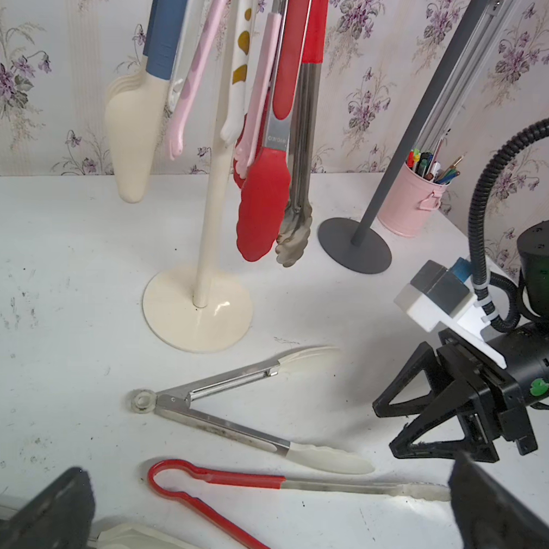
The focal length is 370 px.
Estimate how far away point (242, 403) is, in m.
0.398
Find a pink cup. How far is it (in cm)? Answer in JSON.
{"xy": [415, 195], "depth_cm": 66.8}
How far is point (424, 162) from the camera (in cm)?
66.8
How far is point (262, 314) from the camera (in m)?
0.490
